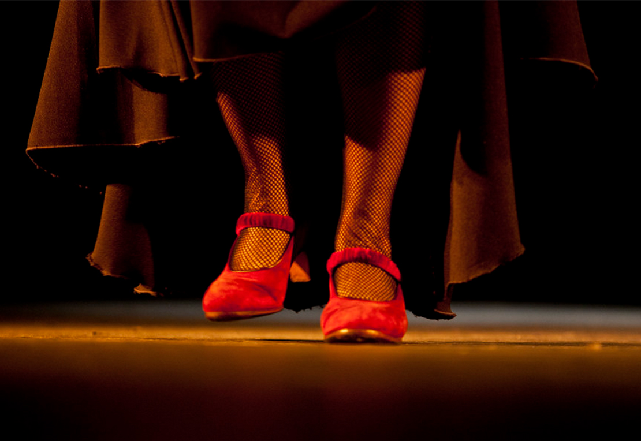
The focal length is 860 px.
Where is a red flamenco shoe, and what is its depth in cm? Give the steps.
Position in the image: (251, 283)
Edges: (227, 319), (287, 216)
Size in pixels = √((287 − 227)² + (319 − 216)²) = 119 px
Real size ≈ 13.7 cm
Distance = focal length × real size / size in pixels = 860 × 13.7 / 119 = 99.0 cm
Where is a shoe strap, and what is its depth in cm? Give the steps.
Position in the image: (363, 260)
Edges: (330, 256), (397, 266)
Size in pixels = √((397 − 330)² + (266 − 256)²) = 68 px
Real size ≈ 8.0 cm
Distance = focal length × real size / size in pixels = 860 × 8.0 / 68 = 101.2 cm
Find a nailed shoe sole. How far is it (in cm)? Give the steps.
Position in the image: (238, 314)
Edges: (205, 317), (282, 309)
Size in pixels = √((282 − 205)² + (317 − 309)²) = 77 px
Real size ≈ 8.6 cm
Distance = focal length × real size / size in pixels = 860 × 8.6 / 77 = 96.1 cm
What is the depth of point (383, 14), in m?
0.982
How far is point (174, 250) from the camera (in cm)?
126.2
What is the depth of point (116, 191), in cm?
121.9
